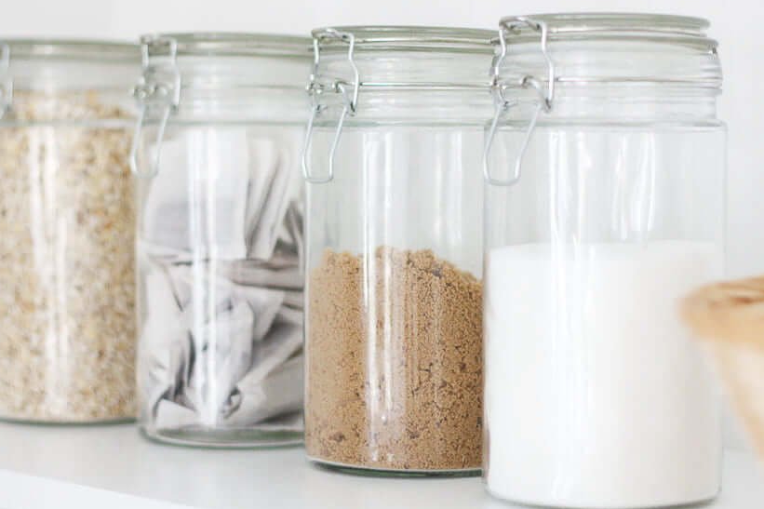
> Width across the glass jar near (x=599, y=261), please. (Unit: cm)
About 10.5 cm
> which of the glass jar near (x=599, y=261) and the jar body near (x=223, y=243) does the camera see from farther away
The jar body
> Give an estimate of the overall length of the glass lid near (x=411, y=38). (Unit: cm)
About 8.7 cm
> How long is the glass jar near (x=599, y=261), measured along its longest visible side? (Unit: cm)
About 21.8 cm
> Which is larger when measured along its greatest length, the jar body near (x=223, y=243) or the metal clasp near (x=518, y=85)?
The jar body
> For a 16 cm opening, is the jar body near (x=223, y=243) narrow enough? Write 1 for yes and 0 for no.
1
> Longest visible extent of the jar lid near (x=608, y=28)? (Unit: cm)
About 9.1 cm
